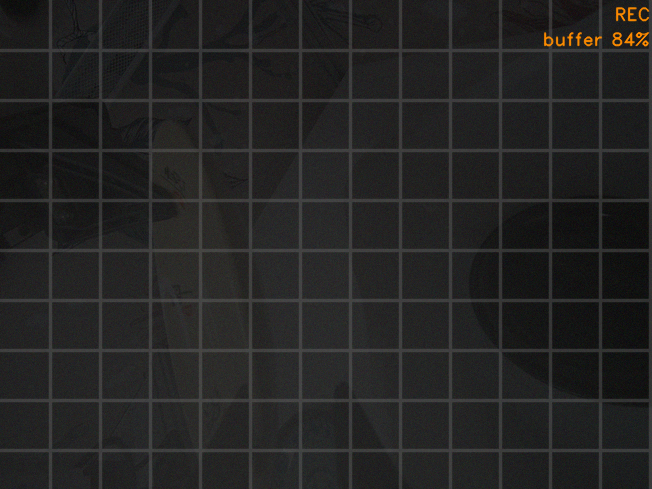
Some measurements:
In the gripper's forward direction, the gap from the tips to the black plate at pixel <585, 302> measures 11 cm.
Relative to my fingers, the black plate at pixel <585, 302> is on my right.
